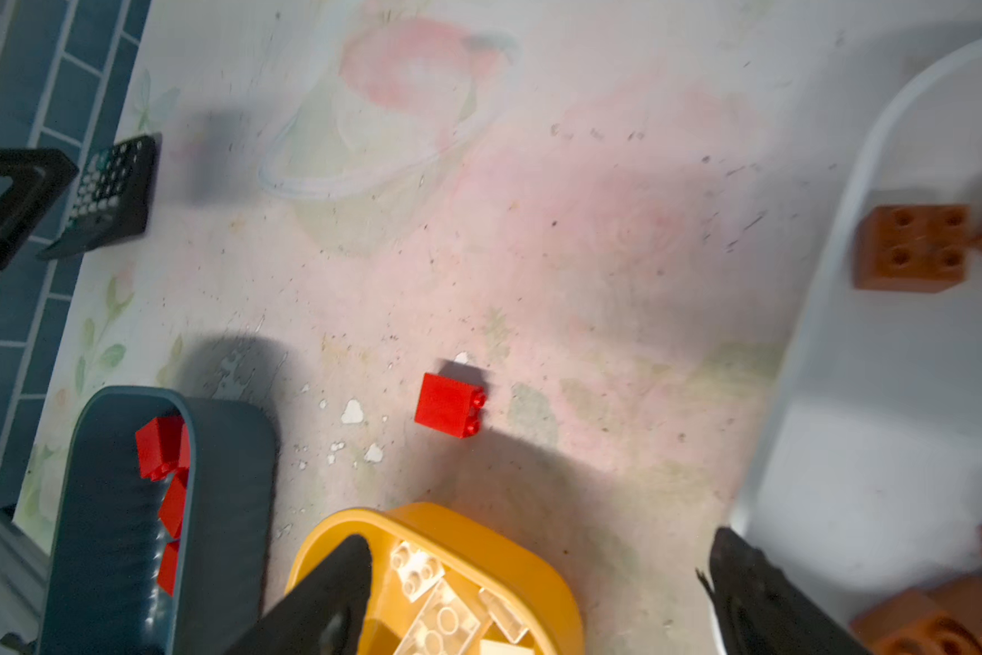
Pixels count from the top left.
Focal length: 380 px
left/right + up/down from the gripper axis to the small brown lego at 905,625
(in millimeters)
153 millimeters to the right, then 80 millimeters down

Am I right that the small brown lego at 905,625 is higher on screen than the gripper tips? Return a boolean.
False

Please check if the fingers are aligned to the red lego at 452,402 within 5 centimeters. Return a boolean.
False

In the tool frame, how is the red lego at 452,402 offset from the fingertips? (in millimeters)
49 millimeters to the left, then 58 millimeters down, then 136 millimeters forward

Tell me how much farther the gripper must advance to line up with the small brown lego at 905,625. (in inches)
Approx. 0.9 inches

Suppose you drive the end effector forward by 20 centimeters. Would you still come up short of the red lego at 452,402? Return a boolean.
False

